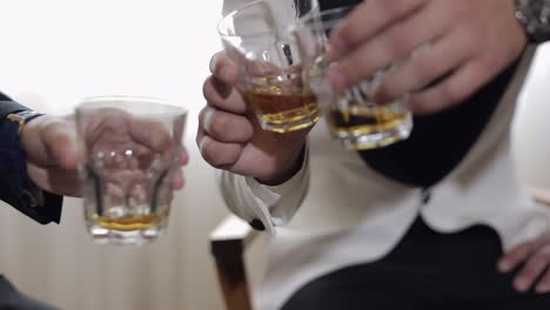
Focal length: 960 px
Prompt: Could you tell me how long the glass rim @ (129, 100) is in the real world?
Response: 8.4 centimeters

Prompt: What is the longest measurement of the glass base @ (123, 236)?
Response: 5.7 centimeters

